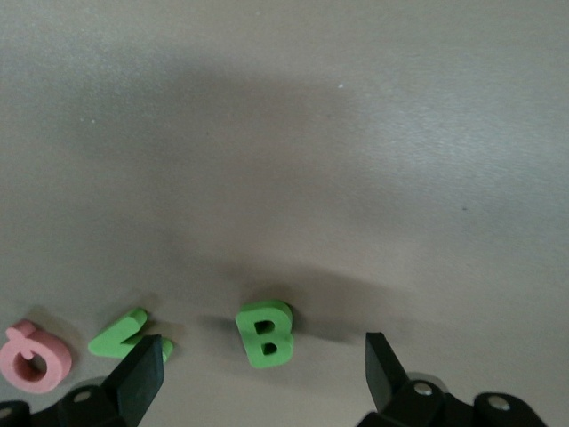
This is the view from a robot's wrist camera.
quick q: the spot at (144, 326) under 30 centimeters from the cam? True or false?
true
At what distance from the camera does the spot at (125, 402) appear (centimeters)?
That's 11.4 centimeters.
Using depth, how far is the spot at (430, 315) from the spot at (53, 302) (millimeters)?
Estimated: 183 millimeters.
